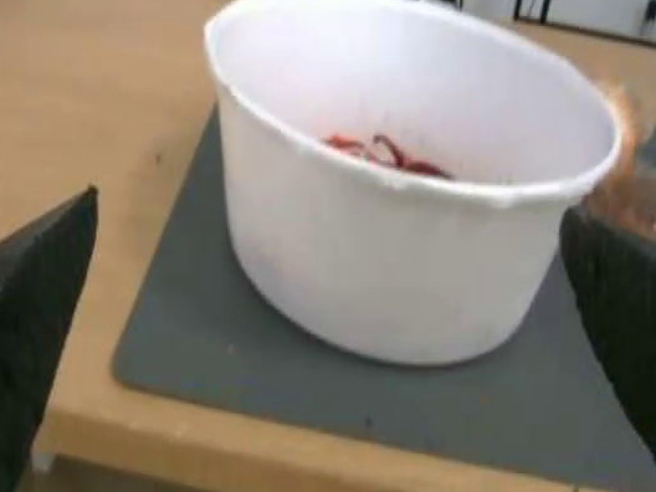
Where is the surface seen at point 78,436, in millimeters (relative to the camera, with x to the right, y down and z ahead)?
(-122, 70, 288)

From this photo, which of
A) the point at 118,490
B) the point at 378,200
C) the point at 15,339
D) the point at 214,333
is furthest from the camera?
the point at 118,490

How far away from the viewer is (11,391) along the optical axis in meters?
0.091

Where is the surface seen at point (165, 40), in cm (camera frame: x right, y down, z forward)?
(-16.6, -15.8, 60.2)

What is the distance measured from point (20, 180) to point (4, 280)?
1.116 ft

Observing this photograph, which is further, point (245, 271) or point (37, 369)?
point (245, 271)

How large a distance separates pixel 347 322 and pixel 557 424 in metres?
0.114

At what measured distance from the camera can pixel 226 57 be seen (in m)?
0.361

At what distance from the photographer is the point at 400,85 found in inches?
17.80

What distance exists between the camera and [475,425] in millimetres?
309

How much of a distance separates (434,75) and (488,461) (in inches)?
8.95

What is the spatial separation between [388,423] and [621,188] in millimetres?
292

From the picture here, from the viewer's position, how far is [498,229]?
0.278 metres

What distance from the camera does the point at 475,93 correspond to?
1.415 ft

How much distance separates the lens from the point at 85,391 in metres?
0.285

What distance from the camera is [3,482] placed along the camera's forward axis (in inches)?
3.53

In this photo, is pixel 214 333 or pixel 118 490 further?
pixel 118 490

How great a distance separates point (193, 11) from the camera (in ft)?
2.217

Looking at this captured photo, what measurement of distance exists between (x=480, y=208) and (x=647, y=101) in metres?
0.521

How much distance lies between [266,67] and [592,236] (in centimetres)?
32.0

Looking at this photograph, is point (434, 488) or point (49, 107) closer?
point (434, 488)

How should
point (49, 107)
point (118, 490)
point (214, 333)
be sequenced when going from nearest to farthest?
point (214, 333) → point (49, 107) → point (118, 490)

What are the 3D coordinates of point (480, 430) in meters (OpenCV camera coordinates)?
(0.075, 0.068, 0.308)
